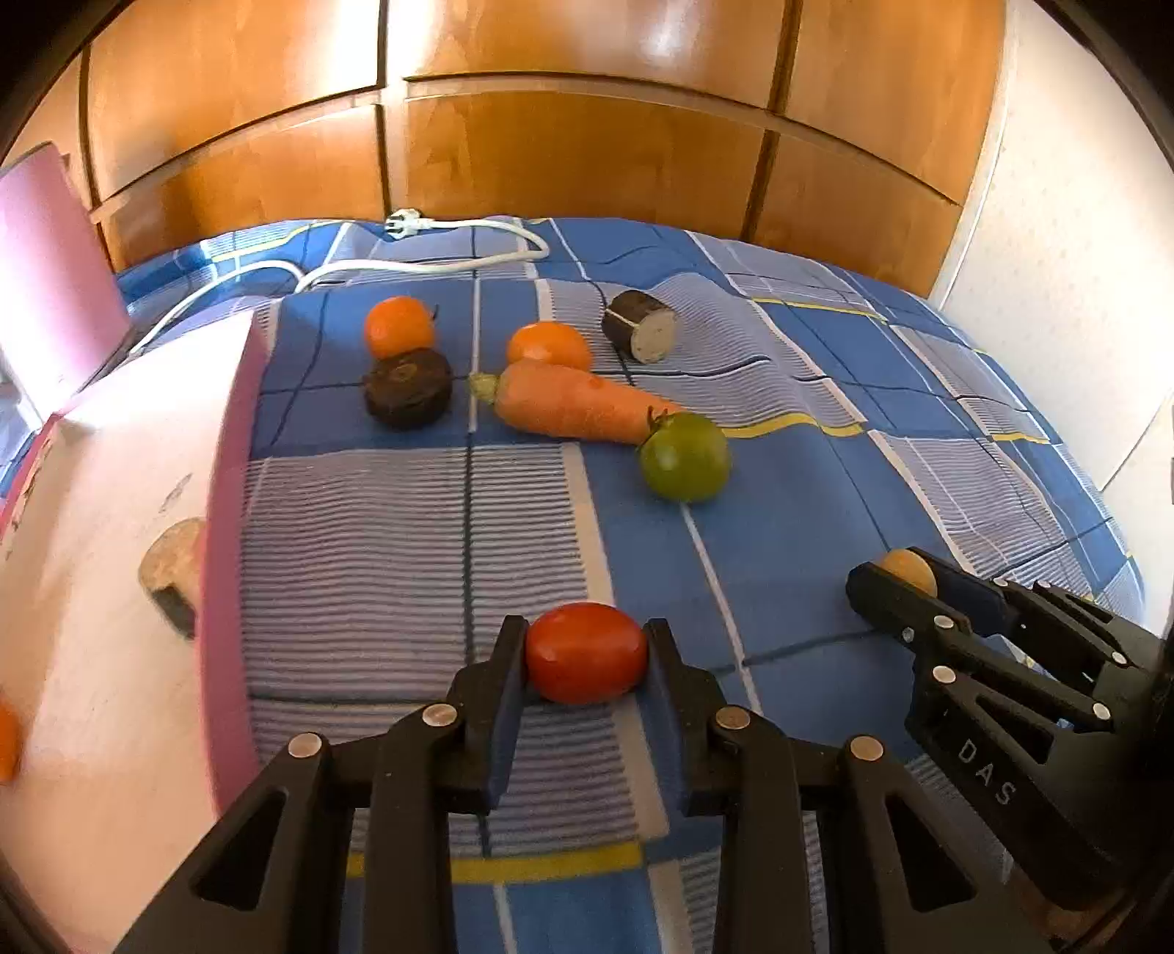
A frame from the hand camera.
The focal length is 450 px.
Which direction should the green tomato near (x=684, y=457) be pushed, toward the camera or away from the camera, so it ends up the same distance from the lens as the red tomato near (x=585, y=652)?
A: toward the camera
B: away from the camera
A
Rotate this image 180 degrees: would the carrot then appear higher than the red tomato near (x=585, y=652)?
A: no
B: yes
A
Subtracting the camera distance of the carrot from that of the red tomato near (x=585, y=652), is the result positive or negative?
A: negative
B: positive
A
